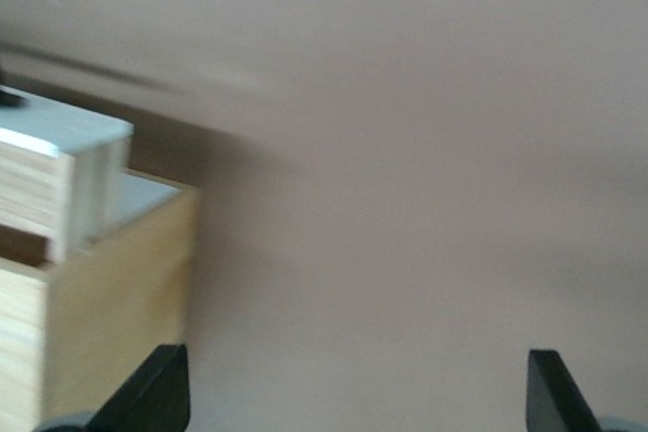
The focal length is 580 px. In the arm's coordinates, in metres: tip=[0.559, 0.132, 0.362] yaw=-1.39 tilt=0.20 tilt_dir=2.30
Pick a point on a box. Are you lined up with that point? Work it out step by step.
Box: at (8, 344)
Where the gripper would land: (455, 127)
Gap right in the picture ≈ -0.290 m
Gap up in the picture ≈ -0.118 m
Picture right, in the arm's axes = (cos(yaw), sin(yaw)) = (cos(-1.39), sin(-1.39)) = (0.180, -0.984)
Picture up, in the arm's axes = (-sin(yaw), cos(yaw)) = (0.984, 0.180)
Move = gap right · picture right + gap up · picture up = -0.290 · (0.180, -0.984) + (-0.118) · (0.984, 0.180) = (-0.168, 0.264) m
New position = tip + move = (0.559, 0.132) + (-0.168, 0.264) = (0.391, 0.396) m
Length of the move = √((-0.168)² + 0.264²) = 0.313 m
Lined up (within 0.02 m)? 0.313 ≥ 0.02, so no
